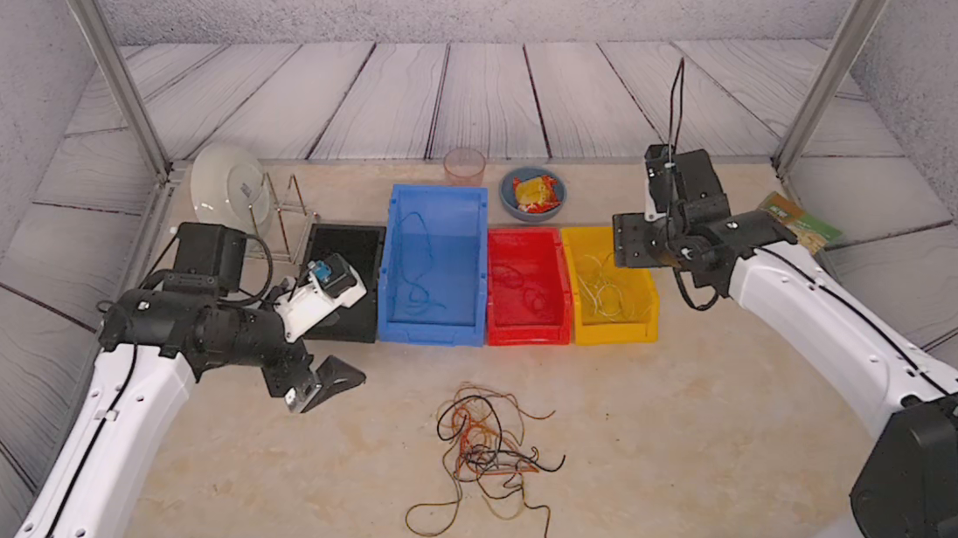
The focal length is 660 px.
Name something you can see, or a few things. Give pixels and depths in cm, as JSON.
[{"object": "blue cable", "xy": [428, 240], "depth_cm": 110.9}, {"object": "tangled cable bundle", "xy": [481, 428], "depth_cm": 88.2}, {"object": "red yellow snack packet", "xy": [536, 194], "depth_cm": 113.3}, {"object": "blue bowl", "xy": [523, 173], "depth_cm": 116.2}, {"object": "pink plastic cup", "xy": [468, 168], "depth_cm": 115.3}]
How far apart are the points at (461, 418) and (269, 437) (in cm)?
26.3
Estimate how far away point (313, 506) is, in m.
0.843
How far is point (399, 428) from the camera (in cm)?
90.8
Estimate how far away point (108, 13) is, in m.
1.036
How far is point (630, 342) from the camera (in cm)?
97.9
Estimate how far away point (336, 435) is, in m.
0.903
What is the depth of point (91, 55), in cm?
105.2
